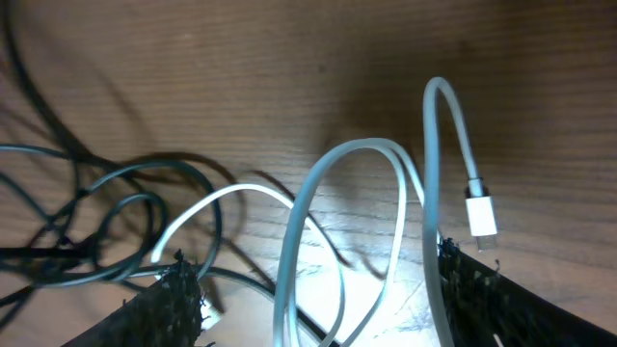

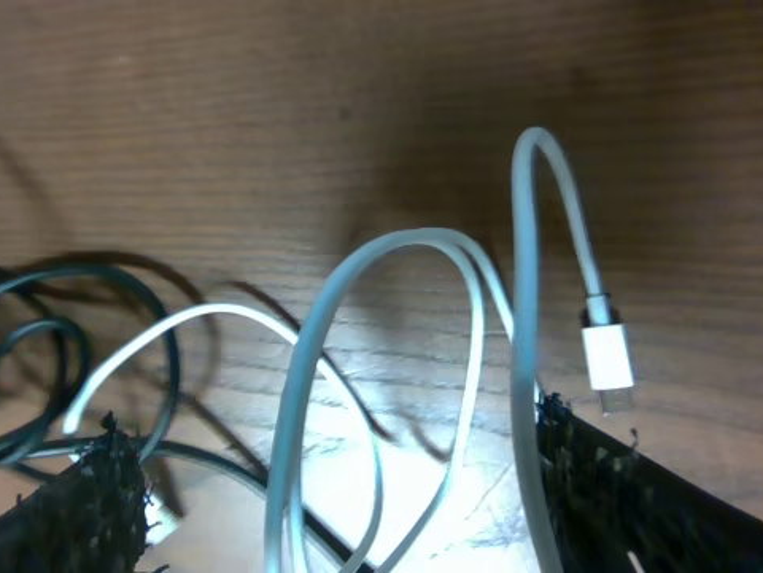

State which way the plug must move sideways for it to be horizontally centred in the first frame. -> Left.
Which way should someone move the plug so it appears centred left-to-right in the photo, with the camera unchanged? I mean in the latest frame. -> Left.
